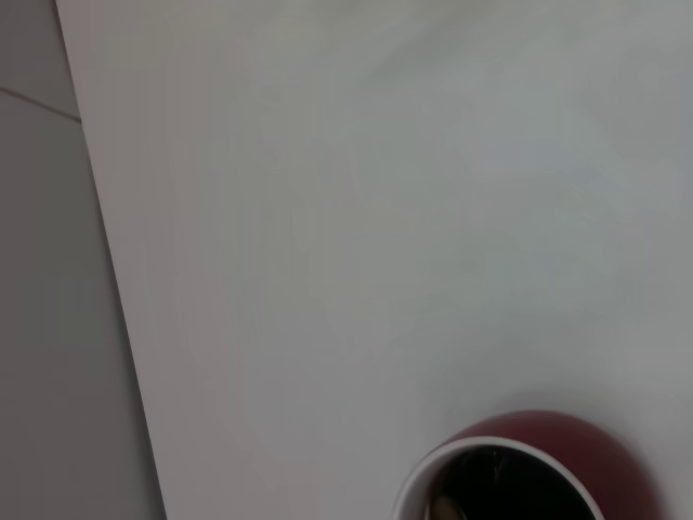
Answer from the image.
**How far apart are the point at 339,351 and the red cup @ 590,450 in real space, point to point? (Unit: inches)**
5.4

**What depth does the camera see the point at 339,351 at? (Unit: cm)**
36.7

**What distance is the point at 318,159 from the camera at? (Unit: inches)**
15.6

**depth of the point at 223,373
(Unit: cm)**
40.9

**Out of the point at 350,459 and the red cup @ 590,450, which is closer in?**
red cup @ 590,450

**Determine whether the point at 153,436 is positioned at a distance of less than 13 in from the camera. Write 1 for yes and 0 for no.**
0

